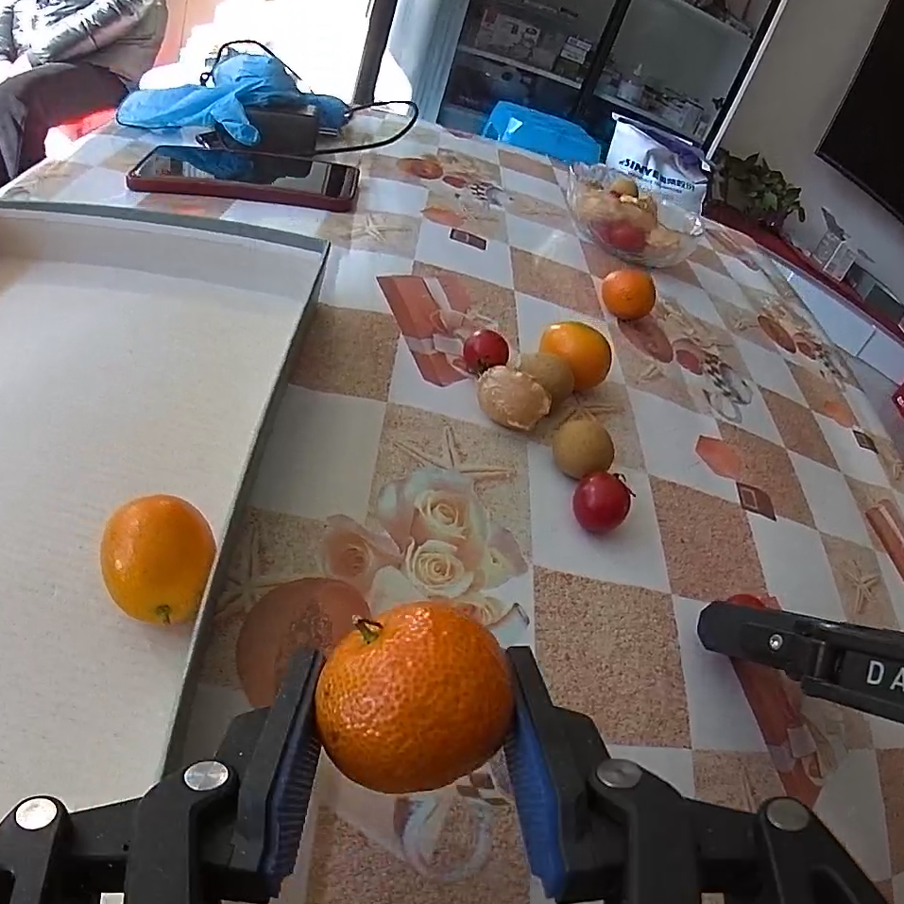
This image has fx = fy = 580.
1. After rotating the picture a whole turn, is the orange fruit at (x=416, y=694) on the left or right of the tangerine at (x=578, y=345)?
left
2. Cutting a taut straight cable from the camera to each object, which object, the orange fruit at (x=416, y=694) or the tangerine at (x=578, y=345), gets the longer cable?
the tangerine
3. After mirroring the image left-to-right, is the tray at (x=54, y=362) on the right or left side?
right
